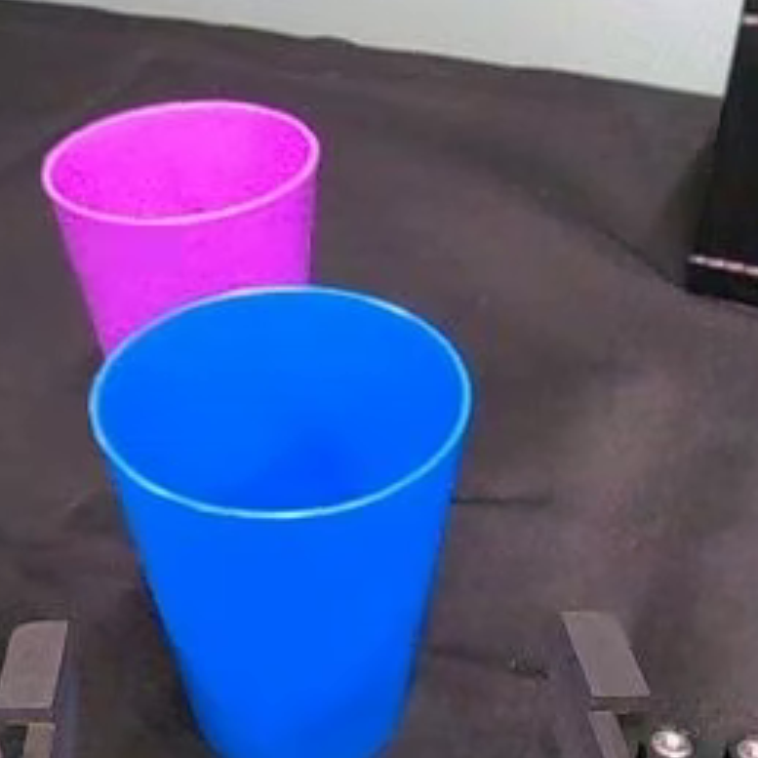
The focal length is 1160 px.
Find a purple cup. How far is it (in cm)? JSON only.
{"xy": [147, 229], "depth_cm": 23.7}
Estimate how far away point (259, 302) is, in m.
0.217
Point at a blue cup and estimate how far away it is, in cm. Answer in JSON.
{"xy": [276, 428], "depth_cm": 23.1}
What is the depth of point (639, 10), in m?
0.715
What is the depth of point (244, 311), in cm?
21.8
